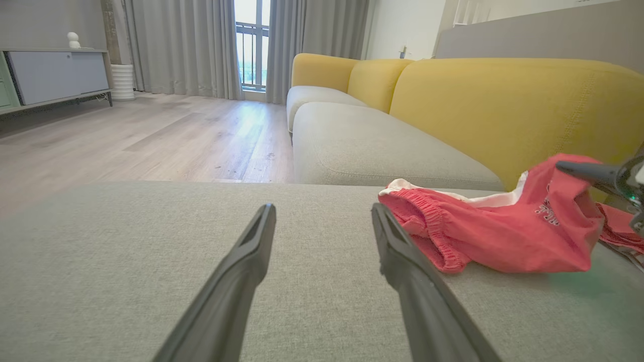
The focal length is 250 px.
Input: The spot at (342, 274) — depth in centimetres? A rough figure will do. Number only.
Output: 23
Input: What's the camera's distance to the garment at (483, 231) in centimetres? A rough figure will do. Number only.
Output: 24
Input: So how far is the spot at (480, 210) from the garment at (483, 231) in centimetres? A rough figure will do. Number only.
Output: 5
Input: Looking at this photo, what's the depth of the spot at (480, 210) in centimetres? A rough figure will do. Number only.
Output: 28
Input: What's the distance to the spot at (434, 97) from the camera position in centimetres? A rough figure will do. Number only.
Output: 113
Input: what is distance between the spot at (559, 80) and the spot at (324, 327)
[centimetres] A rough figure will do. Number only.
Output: 85
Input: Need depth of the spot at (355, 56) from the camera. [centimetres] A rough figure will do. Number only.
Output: 337
